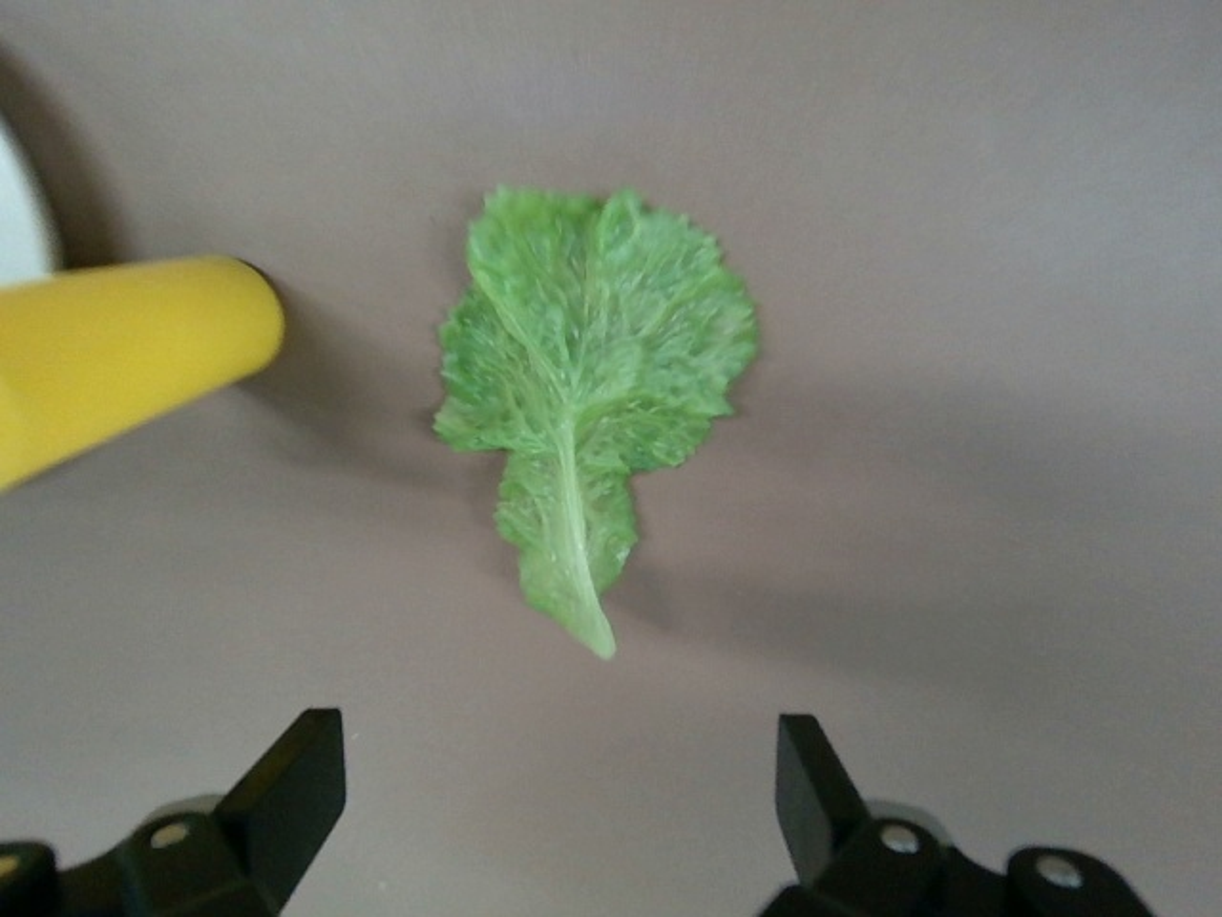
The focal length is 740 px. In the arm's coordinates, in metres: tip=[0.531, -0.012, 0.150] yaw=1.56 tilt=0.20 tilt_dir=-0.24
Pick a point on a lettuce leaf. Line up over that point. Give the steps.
Lettuce leaf: at (594, 383)
Going straight down, the gripper lands at: (600, 504)
Offset right in the picture ≈ -0.002 m
Offset up in the picture ≈ 0.050 m
Picture right, in the arm's axes = (cos(yaw), sin(yaw)) = (cos(1.56), sin(1.56)) = (0.011, 1.000)
Picture up, in the arm's axes = (-sin(yaw), cos(yaw)) = (-1.000, 0.011)
Move = offset right × picture right + offset up × picture up = -0.002 × (0.011, 1.000) + 0.050 × (-1.000, 0.011) = (-0.050, -0.001) m
Target = tip + move = (0.531, -0.012) + (-0.050, -0.001) = (0.481, -0.013) m
Length of the move = √((-0.050)² + (-0.001)²) = 0.050 m
Lined up before moving (within 0.02 m)? 0.050 ≥ 0.02, so no
